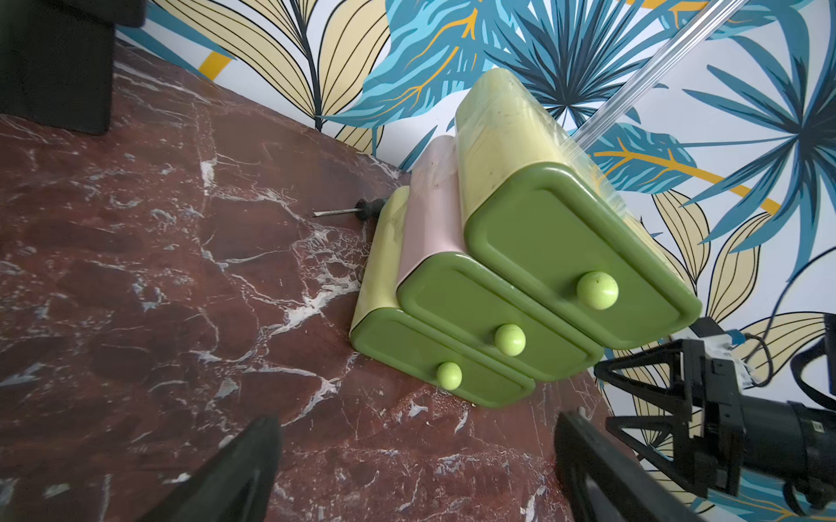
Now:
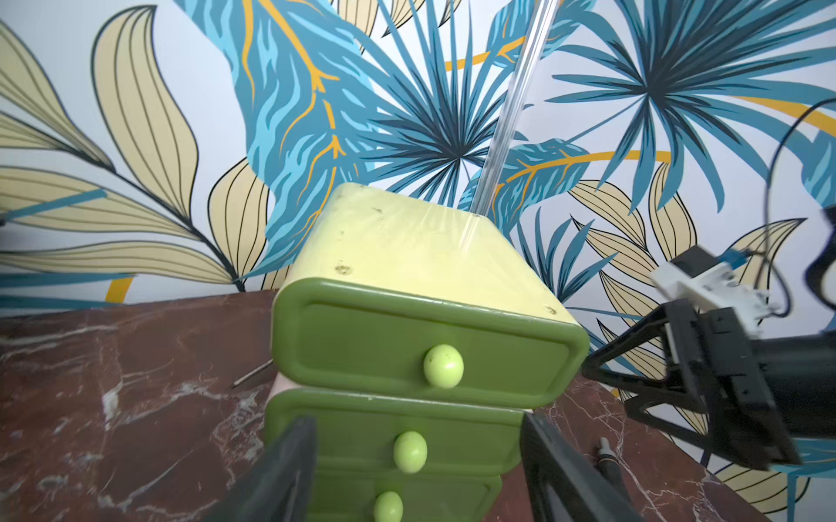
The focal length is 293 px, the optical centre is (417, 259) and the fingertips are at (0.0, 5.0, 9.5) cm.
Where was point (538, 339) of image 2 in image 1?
[667, 300]
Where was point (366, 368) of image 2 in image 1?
[531, 265]
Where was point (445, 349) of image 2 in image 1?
[609, 277]
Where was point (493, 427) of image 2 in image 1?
[571, 347]
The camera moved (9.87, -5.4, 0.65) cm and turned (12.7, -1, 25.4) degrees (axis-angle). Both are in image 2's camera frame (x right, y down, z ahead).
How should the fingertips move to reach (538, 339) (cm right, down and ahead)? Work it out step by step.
Match in image 1: (667, 300)
Lens distortion: small
Corrected for the turn = (667, 300) rotated by (-12.7, 1, -25.4) degrees = (687, 249)
Disparity in x = 687 - 538 = 149 px
Pixels from centre = 687 - 417 = 270 px
Depth = (focal length * move right - pixels from centre * move ahead) / disparity = (293 * 9.87 - 270 * 0.65) / 149 = (2891.91 - 175.5) / 149 = 2716.41 / 149 = 18.2 cm
Right of the camera ~ 7.5 cm
Down from the camera ~ 4.7 cm
From the fingertips = (right, down, depth) - fingertips = (7.5, 4.7, 18.2) - (0.0, 5.0, 9.5) = (7.5, -0.3, 8.7) cm
If I closed now, would that point be between the fingertips? no
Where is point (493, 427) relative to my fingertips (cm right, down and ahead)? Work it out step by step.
Match in image 1: (571, 347)
Lens distortion: small
Corrected for the turn = (571, 347) rotated by (-12.7, 1, -25.4) degrees = (628, 338)
Disparity in x = 628 - 493 = 135 px
Pixels from centre = 628 - 417 = 211 px
Depth = (focal length * move right - pixels from centre * move ahead) / disparity = (293 * 9.87 - 211 * 0.65) / 135 = (2891.91 - 137.15) / 135 = 2754.76 / 135 = 20.4 cm
Right of the camera ~ 5.3 cm
Down from the camera ~ 11.0 cm
From the fingertips = (right, down, depth) - fingertips = (5.3, 11.0, 20.4) - (0.0, 5.0, 9.5) = (5.3, 6.0, 10.9) cm
If I closed now, would that point be between the fingertips? no
